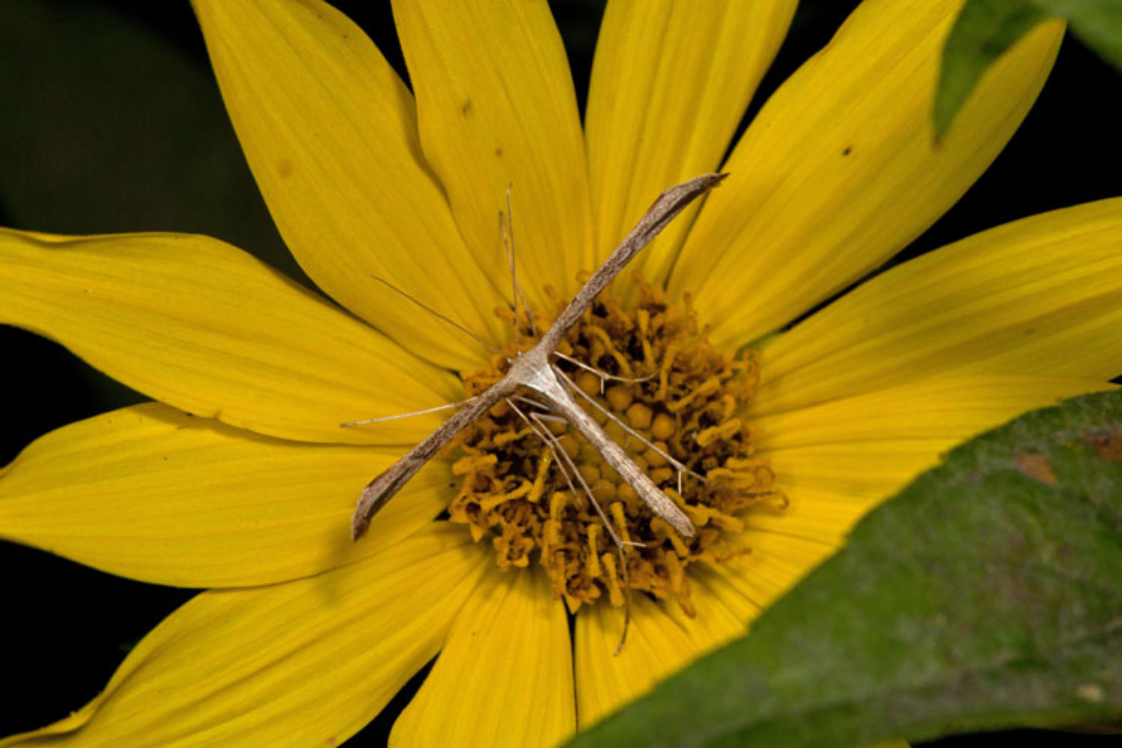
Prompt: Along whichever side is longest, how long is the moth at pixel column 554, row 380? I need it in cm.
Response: 2.4 centimeters

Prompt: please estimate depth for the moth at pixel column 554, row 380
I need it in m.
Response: 0.083 meters

